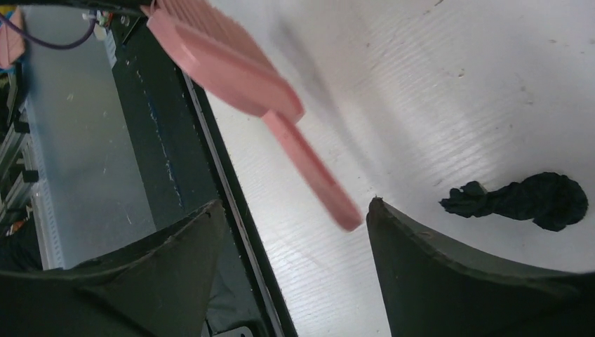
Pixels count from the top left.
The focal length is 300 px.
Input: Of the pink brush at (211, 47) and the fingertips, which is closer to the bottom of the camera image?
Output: The fingertips
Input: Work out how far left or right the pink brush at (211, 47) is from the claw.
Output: Left 4.3 cm
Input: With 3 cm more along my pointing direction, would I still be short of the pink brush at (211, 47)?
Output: Yes
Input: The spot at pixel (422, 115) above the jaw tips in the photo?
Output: Yes
